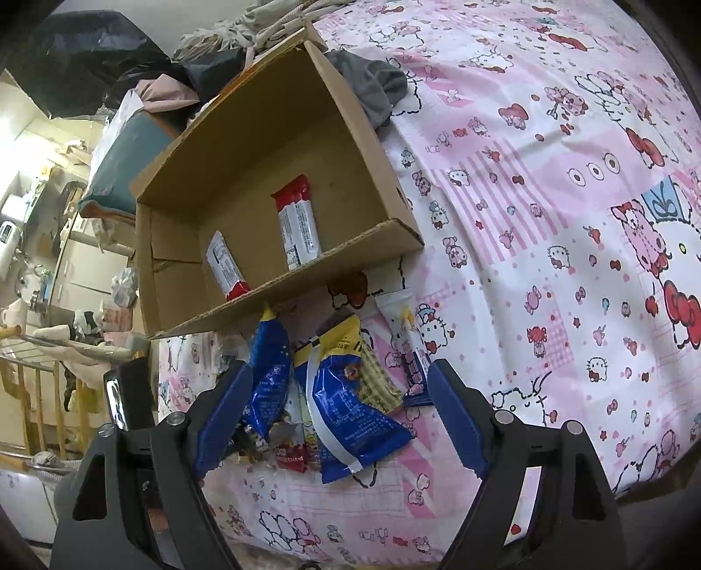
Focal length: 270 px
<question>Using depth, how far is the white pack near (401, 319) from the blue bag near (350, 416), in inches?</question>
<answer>3.2 inches</answer>
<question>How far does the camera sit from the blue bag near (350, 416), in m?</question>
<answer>0.163 metres</answer>
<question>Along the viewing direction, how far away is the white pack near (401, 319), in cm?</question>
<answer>20.3 centimetres</answer>
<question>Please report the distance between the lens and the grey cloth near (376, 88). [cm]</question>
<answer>22.8 centimetres</answer>
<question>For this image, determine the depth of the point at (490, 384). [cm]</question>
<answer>15.2 centimetres</answer>
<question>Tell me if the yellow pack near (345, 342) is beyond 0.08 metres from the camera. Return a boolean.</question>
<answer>True</answer>
